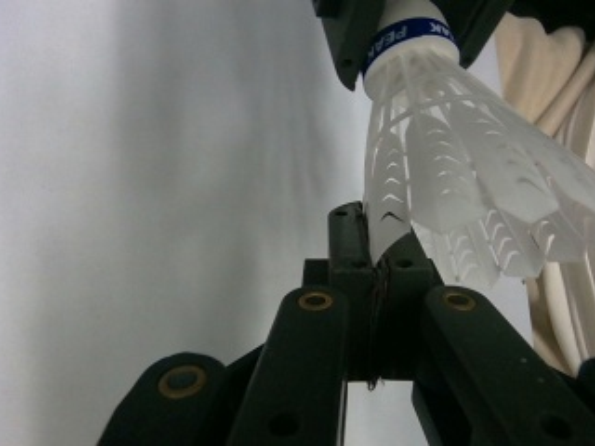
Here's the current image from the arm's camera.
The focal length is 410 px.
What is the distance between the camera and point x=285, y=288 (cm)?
about 18.5 centimetres
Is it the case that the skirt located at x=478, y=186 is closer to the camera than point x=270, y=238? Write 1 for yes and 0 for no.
1
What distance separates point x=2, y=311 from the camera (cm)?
about 17.7 centimetres
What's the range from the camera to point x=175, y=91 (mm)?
about 192 millimetres
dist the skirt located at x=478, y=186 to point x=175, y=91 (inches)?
about 6.3 inches
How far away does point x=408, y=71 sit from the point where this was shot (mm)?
about 81 millimetres
